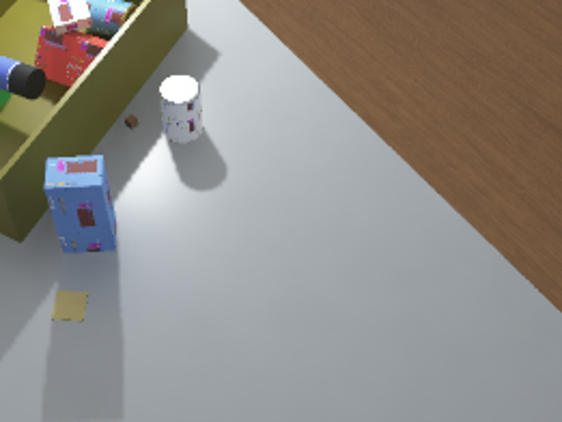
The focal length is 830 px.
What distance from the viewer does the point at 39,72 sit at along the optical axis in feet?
4.694

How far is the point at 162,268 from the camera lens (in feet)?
4.407

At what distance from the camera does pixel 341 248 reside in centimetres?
138.0

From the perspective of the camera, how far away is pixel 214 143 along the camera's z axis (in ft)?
4.930

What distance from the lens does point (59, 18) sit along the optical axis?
58.71 inches

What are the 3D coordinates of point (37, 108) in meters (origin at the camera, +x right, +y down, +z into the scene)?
(-0.467, -0.195, 1.537)

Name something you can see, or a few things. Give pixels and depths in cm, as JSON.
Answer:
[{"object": "box", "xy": [69, 9], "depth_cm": 150.2}, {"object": "can", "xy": [181, 108], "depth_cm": 142.0}]

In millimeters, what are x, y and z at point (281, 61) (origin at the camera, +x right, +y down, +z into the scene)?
(0, -295, 1632)

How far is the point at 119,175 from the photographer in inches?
57.15

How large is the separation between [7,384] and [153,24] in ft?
2.333

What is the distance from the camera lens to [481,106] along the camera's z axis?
2.736 meters

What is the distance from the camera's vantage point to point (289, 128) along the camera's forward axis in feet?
5.017
